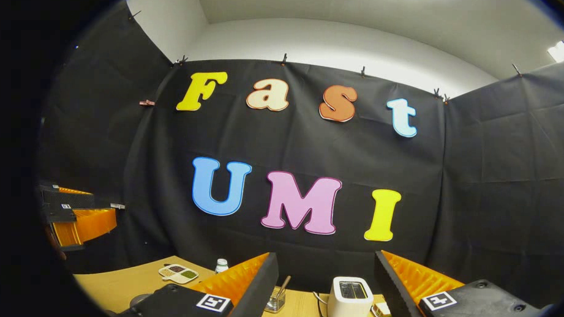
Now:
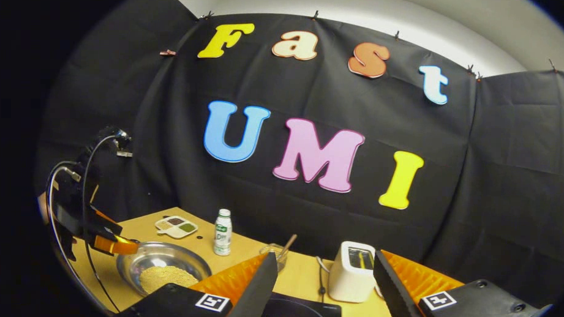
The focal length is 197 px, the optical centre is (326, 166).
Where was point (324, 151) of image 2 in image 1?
[306, 199]
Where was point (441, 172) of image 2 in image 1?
[420, 201]
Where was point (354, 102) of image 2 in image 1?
[328, 148]
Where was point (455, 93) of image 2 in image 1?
[424, 122]
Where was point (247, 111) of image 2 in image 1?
[230, 166]
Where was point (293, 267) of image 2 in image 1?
[293, 303]
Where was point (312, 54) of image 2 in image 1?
[284, 104]
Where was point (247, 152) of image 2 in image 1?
[234, 205]
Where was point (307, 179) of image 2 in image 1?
[294, 226]
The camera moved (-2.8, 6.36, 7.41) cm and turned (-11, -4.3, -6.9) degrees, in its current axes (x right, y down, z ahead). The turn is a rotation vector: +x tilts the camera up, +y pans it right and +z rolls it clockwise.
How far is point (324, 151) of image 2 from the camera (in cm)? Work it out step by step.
Same point in image 1: (306, 199)
Lens distortion: small
With the camera's turn undone = (306, 199) rotated by (11, 4.3, 6.9) degrees = (320, 159)
Parallax in y = 159 - 151 = 8 px, too small to triangulate
Estimated depth ≈ 93.3 cm
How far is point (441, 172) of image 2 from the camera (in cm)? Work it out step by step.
Same point in image 1: (420, 201)
Lens distortion: too large to triangulate
Estimated depth ≈ 95.0 cm
